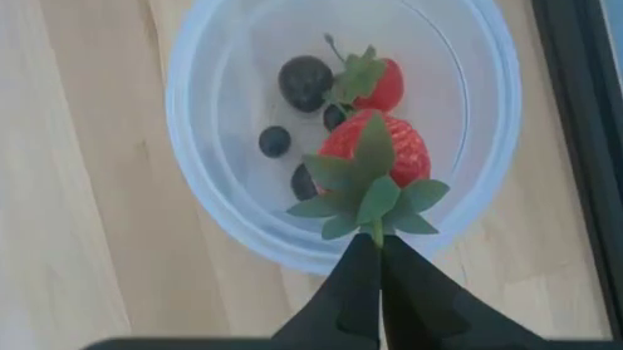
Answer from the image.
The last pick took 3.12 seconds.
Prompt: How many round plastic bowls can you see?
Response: There is one round plastic bowl.

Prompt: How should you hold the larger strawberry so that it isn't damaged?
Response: Gently, by its stem

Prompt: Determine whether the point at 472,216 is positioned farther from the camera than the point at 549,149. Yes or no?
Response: No.

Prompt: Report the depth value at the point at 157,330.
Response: 202mm.

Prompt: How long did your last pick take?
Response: 3.12 seconds

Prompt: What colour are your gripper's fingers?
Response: Black

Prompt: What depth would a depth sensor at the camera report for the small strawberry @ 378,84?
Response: 177mm.

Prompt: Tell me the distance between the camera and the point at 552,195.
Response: 202mm.

